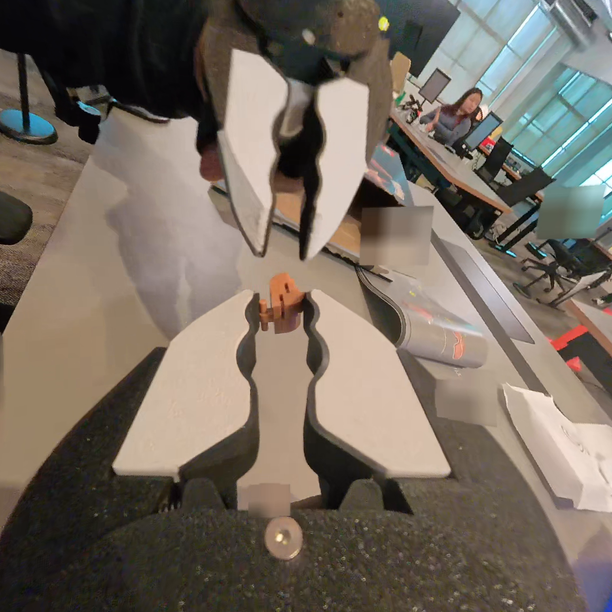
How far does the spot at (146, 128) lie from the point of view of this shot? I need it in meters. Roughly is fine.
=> I'd say 0.39 m.
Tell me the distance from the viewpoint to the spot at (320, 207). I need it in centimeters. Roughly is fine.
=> Looks like 14 cm.
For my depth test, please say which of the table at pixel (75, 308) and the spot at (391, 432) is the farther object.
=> It's the table at pixel (75, 308).
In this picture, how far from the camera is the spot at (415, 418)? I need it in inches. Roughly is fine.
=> Roughly 3 in from the viewpoint.
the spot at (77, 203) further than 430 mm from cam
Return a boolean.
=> False
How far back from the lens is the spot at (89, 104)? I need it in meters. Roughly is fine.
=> 0.43 m or so.
